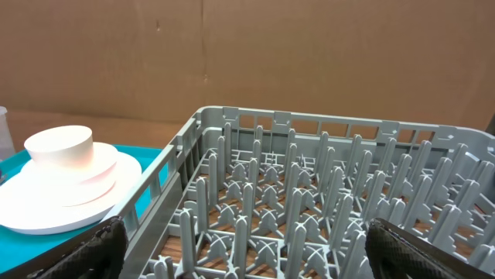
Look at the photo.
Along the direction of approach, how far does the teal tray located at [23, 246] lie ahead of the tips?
0.139 meters
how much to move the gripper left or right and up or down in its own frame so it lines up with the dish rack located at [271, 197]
0.036 meters to the right / 0.157 meters down
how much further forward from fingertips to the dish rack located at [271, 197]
0.224 meters
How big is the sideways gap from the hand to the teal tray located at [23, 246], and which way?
0.260 meters to the left
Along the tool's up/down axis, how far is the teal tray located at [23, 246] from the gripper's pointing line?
0.165 meters down
